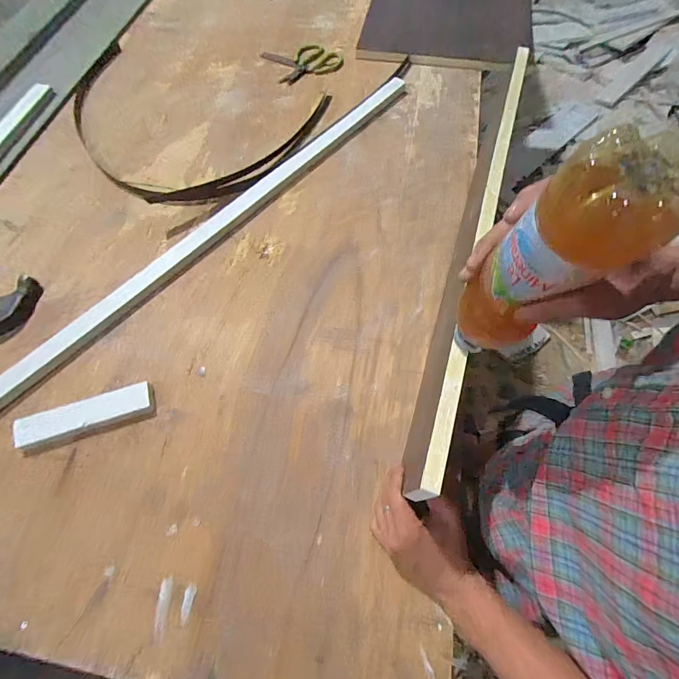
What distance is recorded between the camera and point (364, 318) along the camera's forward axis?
1.977 ft

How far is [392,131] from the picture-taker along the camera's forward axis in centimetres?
78.4

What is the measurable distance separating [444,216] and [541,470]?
47.9cm

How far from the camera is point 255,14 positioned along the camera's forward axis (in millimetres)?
952

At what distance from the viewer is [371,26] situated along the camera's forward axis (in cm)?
135.2

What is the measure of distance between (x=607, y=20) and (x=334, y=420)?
2.685 m

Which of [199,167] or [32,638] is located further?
[199,167]

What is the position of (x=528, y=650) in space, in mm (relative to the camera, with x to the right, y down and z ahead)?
(164, 269, 329)

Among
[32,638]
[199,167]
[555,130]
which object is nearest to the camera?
[32,638]

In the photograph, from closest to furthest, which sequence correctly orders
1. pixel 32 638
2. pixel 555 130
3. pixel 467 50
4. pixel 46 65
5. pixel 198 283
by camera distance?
pixel 32 638 < pixel 198 283 < pixel 46 65 < pixel 467 50 < pixel 555 130

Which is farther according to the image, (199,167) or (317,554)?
(199,167)

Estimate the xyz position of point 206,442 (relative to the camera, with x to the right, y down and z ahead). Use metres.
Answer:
(-0.180, 0.139, 0.514)

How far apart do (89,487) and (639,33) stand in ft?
9.518

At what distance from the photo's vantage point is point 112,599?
0.435 m

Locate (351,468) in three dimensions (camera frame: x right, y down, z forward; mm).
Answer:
(15, 168, 498)

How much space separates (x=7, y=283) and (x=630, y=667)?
2.999 feet

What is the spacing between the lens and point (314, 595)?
0.439 meters

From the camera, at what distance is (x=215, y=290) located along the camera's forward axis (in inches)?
24.91

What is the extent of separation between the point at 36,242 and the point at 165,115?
0.376 metres

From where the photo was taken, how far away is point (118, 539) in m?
0.465

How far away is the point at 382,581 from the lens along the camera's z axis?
44.8cm

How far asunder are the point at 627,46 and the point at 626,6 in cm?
23.2

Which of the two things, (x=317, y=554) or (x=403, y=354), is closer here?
(x=317, y=554)
